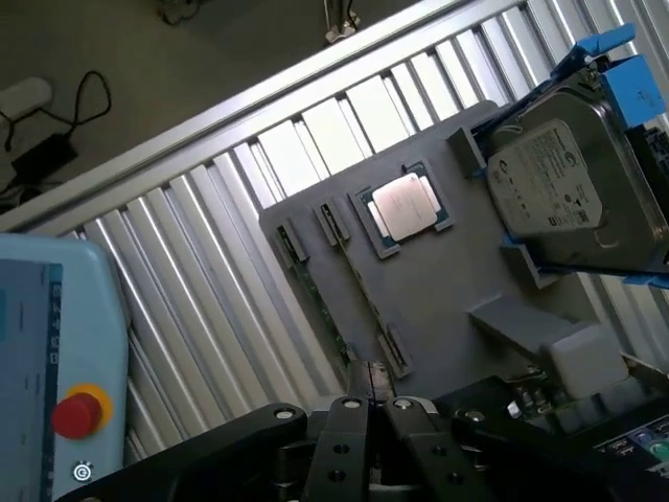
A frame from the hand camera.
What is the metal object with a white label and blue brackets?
A hard drive.
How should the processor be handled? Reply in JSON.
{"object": "processor", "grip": "by its edges", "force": "gentle", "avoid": "touching the contacts underneath"}
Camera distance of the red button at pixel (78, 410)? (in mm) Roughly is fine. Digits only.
283
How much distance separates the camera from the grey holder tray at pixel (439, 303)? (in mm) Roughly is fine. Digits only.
323
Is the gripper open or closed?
The gripper looks closed, with its fingertips together.
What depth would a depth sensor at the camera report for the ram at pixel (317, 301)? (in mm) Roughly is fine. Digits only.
314
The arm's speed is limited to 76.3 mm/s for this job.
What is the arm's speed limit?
The arm's speed limit is 76.3 mm/s.
